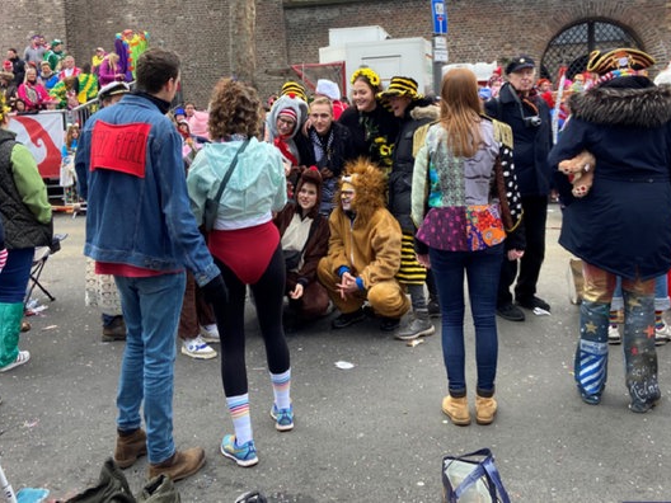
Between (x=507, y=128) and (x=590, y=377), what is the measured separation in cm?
159

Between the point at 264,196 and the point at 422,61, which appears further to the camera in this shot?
the point at 422,61

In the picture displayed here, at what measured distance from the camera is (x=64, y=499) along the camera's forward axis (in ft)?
9.86

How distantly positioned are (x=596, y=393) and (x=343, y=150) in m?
2.77

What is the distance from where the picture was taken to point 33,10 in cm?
2321

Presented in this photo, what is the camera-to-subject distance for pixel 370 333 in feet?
19.2

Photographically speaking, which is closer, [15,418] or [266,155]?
[266,155]

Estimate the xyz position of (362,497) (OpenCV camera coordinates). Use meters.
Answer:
(0.13, 1.16, 3.35)

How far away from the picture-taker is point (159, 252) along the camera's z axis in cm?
327

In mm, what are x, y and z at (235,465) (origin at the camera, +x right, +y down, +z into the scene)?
(-520, 1116, 3680)

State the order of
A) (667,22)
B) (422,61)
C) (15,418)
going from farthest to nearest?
(667,22) > (422,61) > (15,418)

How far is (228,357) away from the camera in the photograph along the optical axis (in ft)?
12.2

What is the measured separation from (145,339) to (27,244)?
2251 millimetres

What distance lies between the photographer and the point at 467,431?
13.3 ft

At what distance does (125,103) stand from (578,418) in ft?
10.1

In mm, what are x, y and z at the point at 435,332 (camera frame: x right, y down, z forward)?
(813, 660, 5861)

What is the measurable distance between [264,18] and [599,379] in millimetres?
20997

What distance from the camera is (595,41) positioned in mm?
22497

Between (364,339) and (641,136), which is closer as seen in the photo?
(641,136)

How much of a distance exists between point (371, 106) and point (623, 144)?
230cm

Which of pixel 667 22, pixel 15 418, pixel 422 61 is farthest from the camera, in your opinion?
pixel 667 22

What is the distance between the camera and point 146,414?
3.37 meters

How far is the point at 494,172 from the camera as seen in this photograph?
4121 mm
